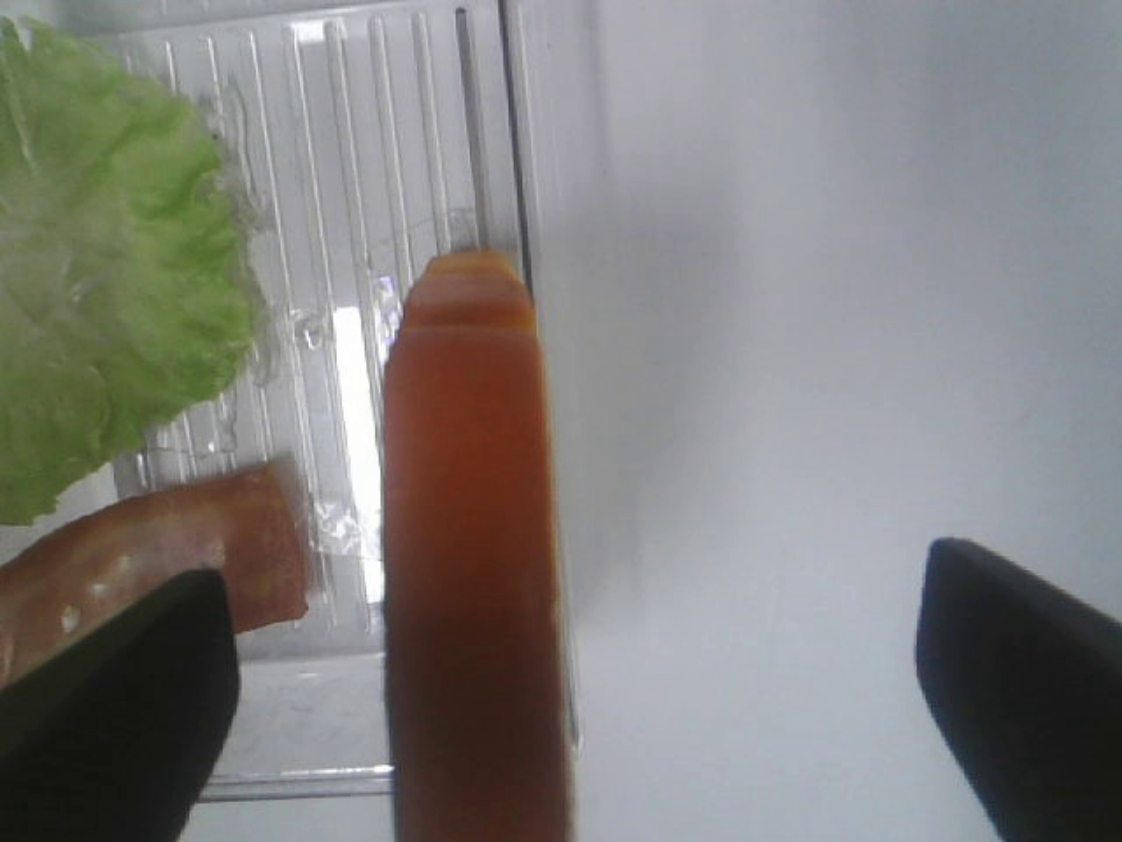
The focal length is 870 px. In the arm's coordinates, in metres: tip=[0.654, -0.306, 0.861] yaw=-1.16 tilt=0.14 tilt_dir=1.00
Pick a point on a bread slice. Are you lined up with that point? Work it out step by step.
Bread slice: pixel (465, 581)
Where the gripper would land: (563, 618)
Offset right in the picture ≈ -0.009 m
Offset up in the picture ≈ 0.016 m
Picture right, in the arm's axes = (cos(yaw), sin(yaw)) = (cos(-1.16), sin(-1.16)) = (0.399, -0.917)
Picture up, in the arm's axes = (-sin(yaw), cos(yaw)) = (0.917, 0.399)
Move = offset right · picture right + offset up · picture up = -0.009 · (0.399, -0.917) + 0.016 · (0.917, 0.399) = (0.011, 0.015) m
New position = tip + move = (0.654, -0.306) + (0.011, 0.015) = (0.665, -0.291) m
Length of the move = √(0.011² + 0.015²) = 0.019 m
Lined up (within 0.02 m)? 0.019 < 0.02, so yes
